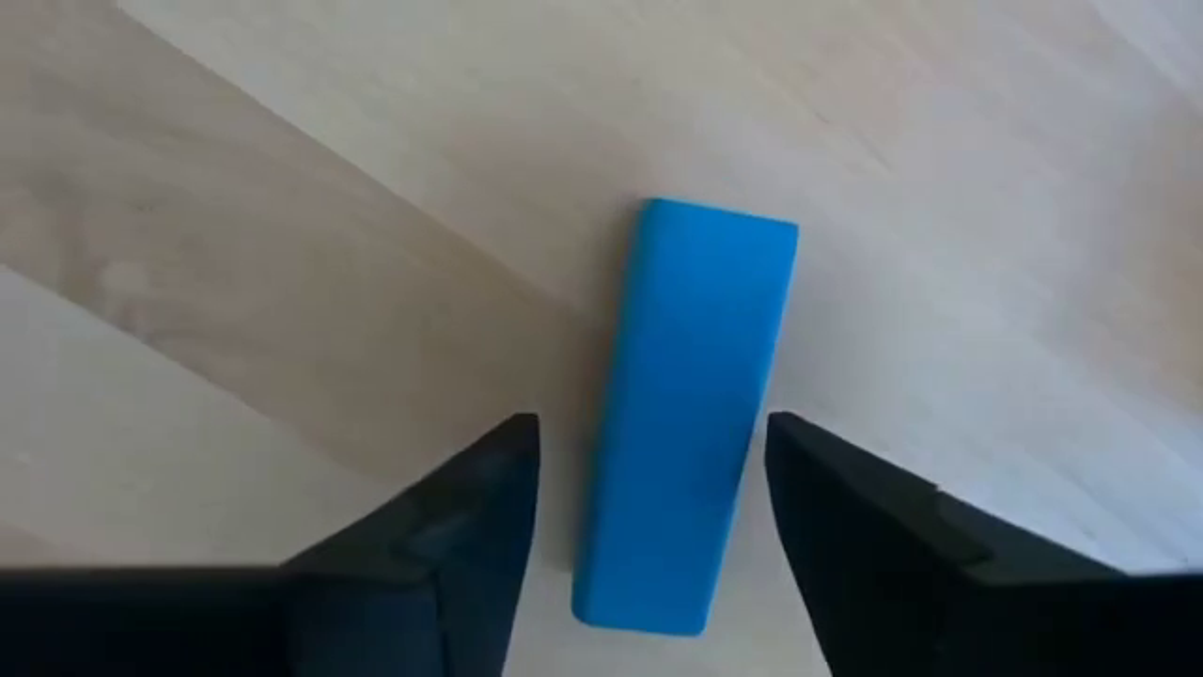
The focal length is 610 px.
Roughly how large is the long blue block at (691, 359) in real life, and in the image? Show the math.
True size ≈ 7.8 cm
Edges: (641, 628), (720, 210)
Apparent size = √((720 - 641)² + (628 - 210)²) = 425 px
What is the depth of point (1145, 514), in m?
0.130
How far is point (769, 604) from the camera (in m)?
0.132
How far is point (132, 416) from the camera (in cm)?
11.6
